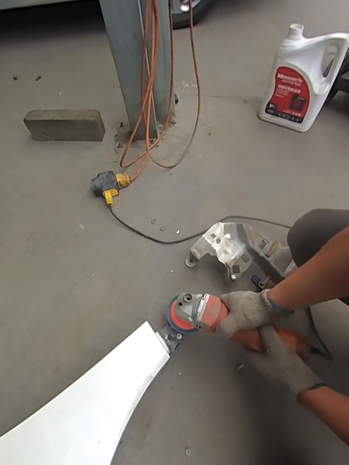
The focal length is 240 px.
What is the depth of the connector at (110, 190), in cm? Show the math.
Endpoints: (130, 176), (107, 204)
Actual size ≈ 12.8 cm
Apparent size = √((130 − 107)² + (204 − 176)²) = 36 px
Distance = focal length × actual size ÷ apparent size = 240 × 12.8 ÷ 36 = 85.3 cm
